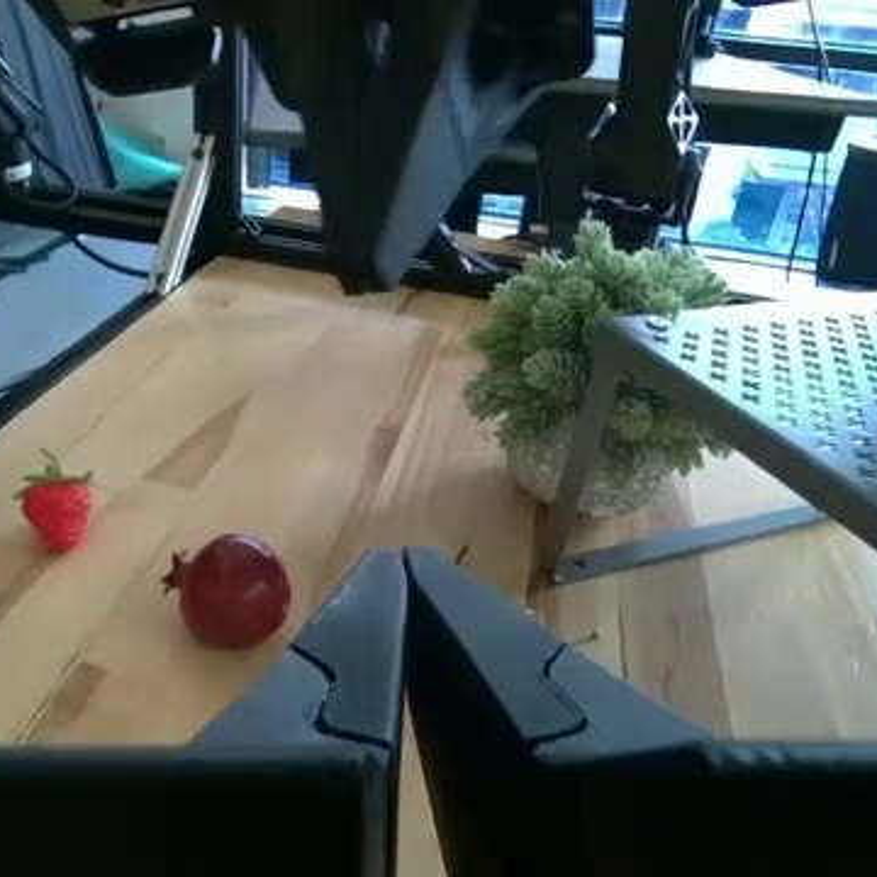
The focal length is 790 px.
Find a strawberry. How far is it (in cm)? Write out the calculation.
Position in the image: (59, 495)
Edges: (25, 489), (88, 520)
Apparent span = √((88 − 25)² + (520 − 489)²) = 70 px
True span ≈ 3.3 cm
Depth = focal length × true span / apparent span = 790 × 3.3 / 70 = 37.2 cm
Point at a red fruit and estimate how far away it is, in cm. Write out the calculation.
Position in the image: (232, 581)
Edges: (209, 541), (252, 645)
Apparent span = √((252 − 209)² + (645 − 541)²) = 113 px
True span ≈ 4.7 cm
Depth = focal length × true span / apparent span = 790 × 4.7 / 113 = 32.9 cm
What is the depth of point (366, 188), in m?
0.13
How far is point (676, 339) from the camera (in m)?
0.31
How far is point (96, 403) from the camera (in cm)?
49.8
